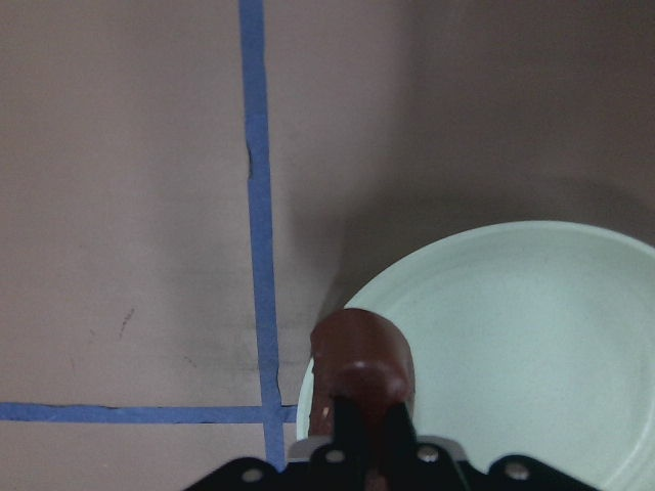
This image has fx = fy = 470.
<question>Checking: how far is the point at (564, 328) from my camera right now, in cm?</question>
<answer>roughly 22.3 centimetres</answer>
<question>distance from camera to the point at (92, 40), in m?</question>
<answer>roughly 0.198 metres</answer>
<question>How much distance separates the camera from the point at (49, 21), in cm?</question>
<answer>roughly 19.6 centimetres</answer>
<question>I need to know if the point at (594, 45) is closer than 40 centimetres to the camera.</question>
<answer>yep</answer>
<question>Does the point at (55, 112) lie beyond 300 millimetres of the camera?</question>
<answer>nope</answer>
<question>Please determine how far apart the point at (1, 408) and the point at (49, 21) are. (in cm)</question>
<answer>roughly 19.7 centimetres</answer>
